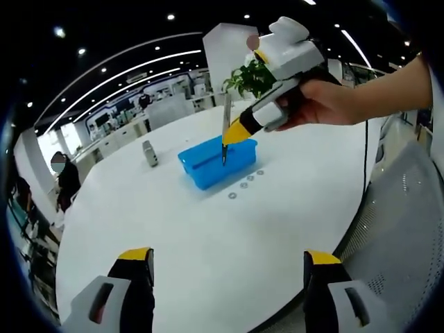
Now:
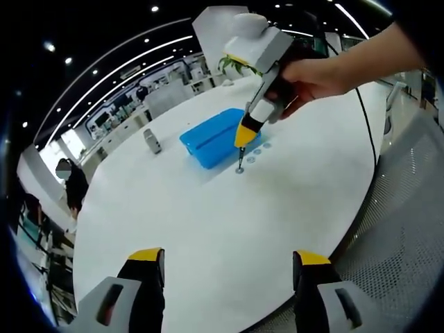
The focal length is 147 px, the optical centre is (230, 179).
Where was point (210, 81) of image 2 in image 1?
[211, 99]
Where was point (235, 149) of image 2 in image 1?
[229, 173]
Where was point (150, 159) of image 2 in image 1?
[146, 171]
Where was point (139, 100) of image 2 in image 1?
[141, 108]
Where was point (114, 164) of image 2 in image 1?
[108, 169]
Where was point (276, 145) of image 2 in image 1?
[269, 173]
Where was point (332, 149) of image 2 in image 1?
[323, 179]
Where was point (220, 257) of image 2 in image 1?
[208, 275]
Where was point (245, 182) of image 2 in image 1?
[237, 207]
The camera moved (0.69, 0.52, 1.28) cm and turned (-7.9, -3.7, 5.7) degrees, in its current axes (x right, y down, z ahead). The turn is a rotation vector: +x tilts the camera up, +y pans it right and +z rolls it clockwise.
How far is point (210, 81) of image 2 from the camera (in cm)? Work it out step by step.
Same point in image 1: (211, 99)
Lens distortion: too large to triangulate
Depth ≈ 318.4 cm
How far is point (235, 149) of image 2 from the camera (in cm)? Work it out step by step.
Same point in image 1: (229, 173)
Lens distortion: small
Without the rotation = (229, 173) rotated by (7.9, 3.7, -5.7) degrees = (237, 152)
Shift in y = 152 - 149 = 3 px, too small to triangulate
Depth ≈ 31.2 cm
